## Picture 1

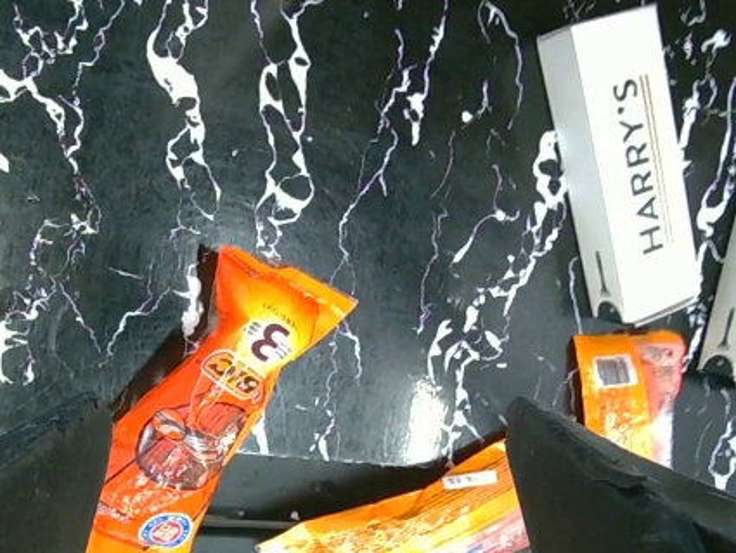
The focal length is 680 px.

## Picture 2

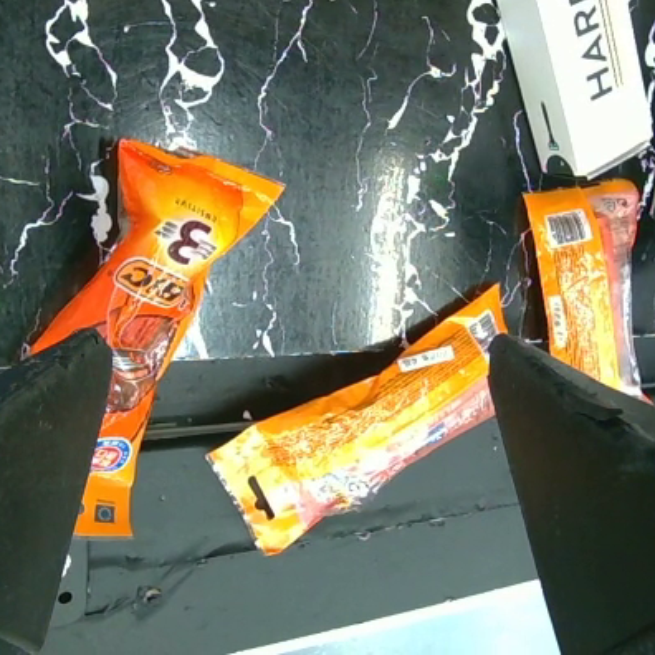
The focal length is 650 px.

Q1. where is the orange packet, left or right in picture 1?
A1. left

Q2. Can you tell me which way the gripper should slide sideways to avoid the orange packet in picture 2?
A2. right

